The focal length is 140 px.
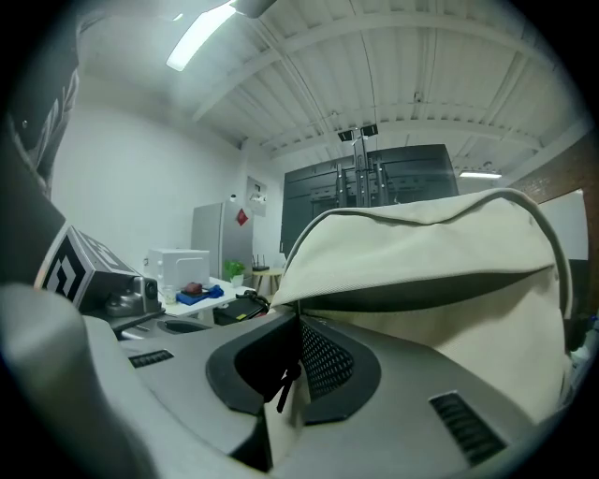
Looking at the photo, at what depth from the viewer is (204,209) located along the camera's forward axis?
140.0 cm

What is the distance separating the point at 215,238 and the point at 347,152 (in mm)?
2721

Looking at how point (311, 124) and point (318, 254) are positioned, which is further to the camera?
point (311, 124)

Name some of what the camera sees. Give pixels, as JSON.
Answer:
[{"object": "backpack", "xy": [421, 254]}]

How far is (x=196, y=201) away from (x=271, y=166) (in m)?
1.614

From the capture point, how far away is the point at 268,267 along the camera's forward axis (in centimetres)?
211.9

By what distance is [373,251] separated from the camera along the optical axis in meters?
0.133

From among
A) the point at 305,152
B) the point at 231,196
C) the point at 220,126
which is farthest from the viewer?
the point at 305,152

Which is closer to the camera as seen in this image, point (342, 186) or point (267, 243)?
point (342, 186)

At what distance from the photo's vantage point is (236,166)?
2.076 metres

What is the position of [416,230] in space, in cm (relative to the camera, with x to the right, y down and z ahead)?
(13.8, -1.0, 14.1)

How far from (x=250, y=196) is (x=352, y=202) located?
72.65 inches

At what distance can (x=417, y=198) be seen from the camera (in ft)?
1.922

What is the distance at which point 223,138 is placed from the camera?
182.5cm

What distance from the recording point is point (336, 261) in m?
0.132

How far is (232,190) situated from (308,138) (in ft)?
5.139

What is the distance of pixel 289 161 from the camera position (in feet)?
9.053

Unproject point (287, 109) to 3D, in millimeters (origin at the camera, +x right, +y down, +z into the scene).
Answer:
(-164, -1822, 1582)
